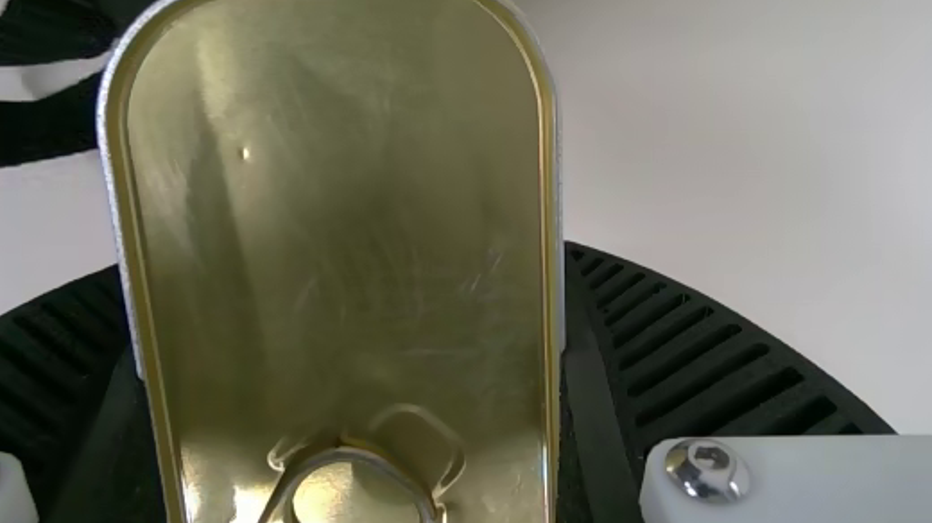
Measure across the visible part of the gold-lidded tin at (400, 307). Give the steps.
True size ≈ 5.3 cm
Edges: (130, 316), (560, 303)
Apparent size = √((560 − 130)² + (316 − 303)²) = 430 px
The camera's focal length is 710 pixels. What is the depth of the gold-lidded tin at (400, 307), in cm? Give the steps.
Depth = focal length × true size ÷ apparent size = 710 × 5.3 ÷ 430 = 8.8 cm
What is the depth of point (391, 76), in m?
0.08
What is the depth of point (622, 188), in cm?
23.5
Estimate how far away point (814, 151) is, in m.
0.24
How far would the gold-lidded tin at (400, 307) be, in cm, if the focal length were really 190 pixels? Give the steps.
Depth = focal length × true size ÷ apparent size = 190 × 5.3 ÷ 430 = 2.3 cm
